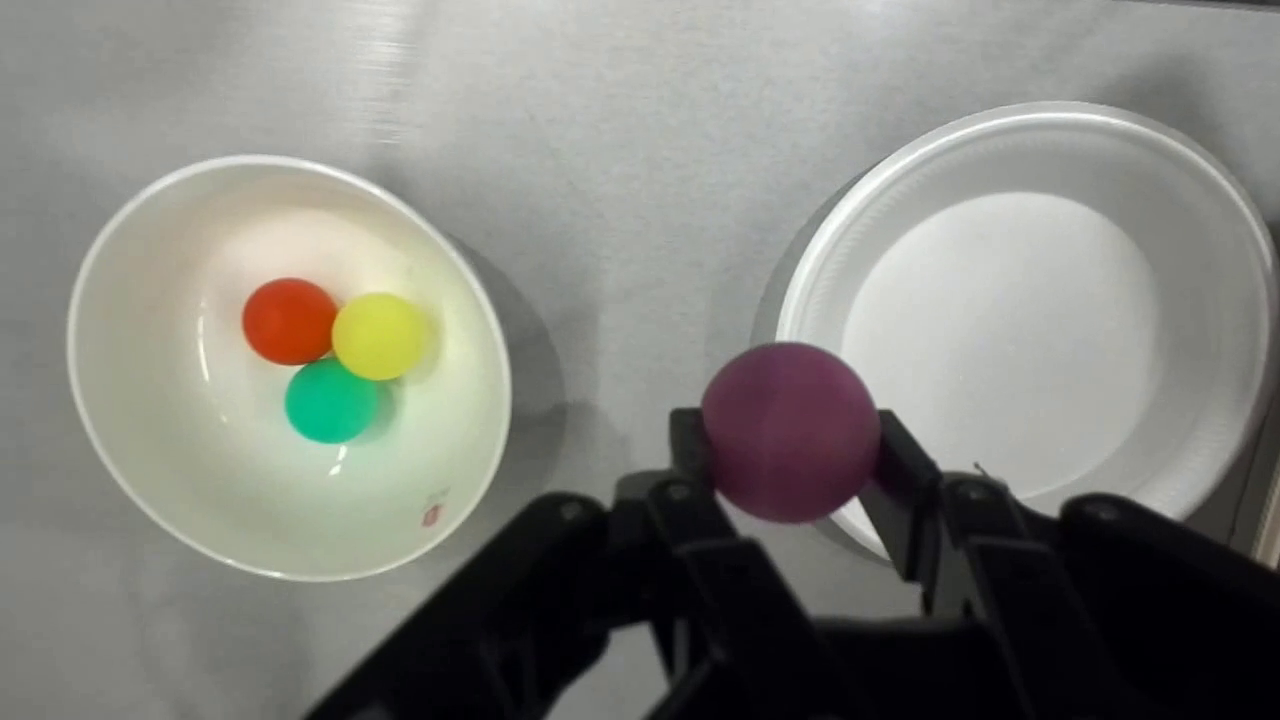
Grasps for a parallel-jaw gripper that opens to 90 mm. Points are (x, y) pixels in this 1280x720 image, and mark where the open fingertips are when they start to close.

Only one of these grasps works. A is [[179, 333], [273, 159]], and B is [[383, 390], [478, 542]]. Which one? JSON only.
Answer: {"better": "B", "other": "too_narrow"}

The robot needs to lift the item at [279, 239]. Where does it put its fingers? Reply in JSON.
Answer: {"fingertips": [[158, 152], [287, 339]]}

